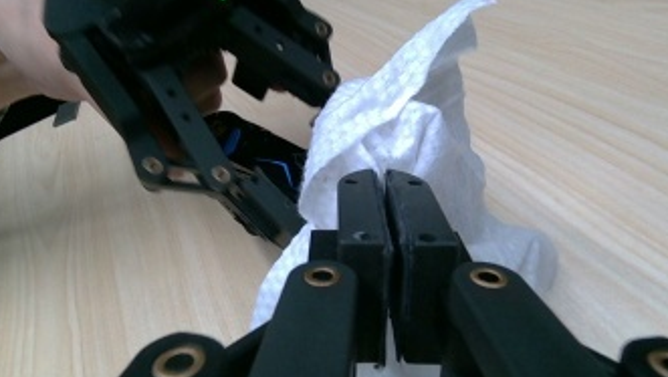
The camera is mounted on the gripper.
Input: Tell me whether pixel [499, 168] is closer to the camera than pixel [210, 182].
Options: Yes | No
Output: No
Input: Has pixel [319, 242] got more than 60 mm of space between it and the camera?
Options: No | Yes
Output: Yes
Input: Estimate the distance between the camera and pixel [144, 214].
Options: 278 mm | 1037 mm | 2001 mm | 537 mm
Output: 278 mm
